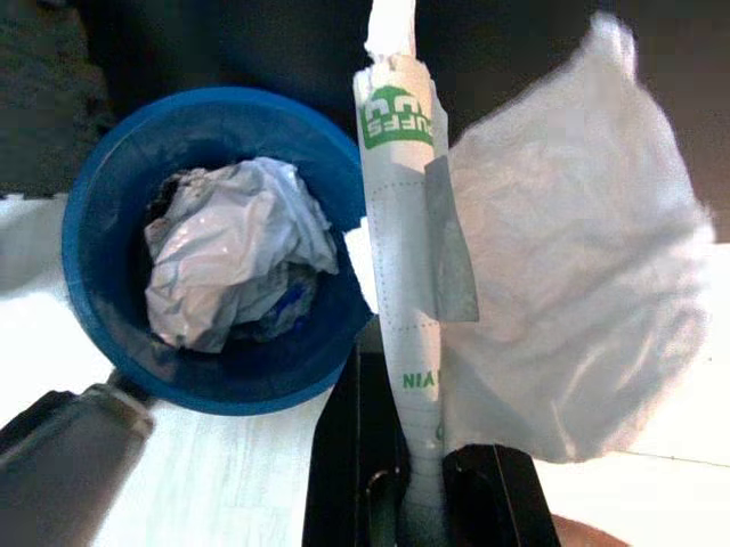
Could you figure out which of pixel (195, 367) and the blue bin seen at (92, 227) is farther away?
Comparing pixel (195, 367) with the blue bin seen at (92, 227), the object at greater depth is pixel (195, 367).

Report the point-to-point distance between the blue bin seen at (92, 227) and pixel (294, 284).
The estimated distance from pixel (294, 284) to the blue bin seen at (92, 227) is 10.4 inches.

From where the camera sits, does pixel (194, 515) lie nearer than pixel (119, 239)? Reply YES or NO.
NO

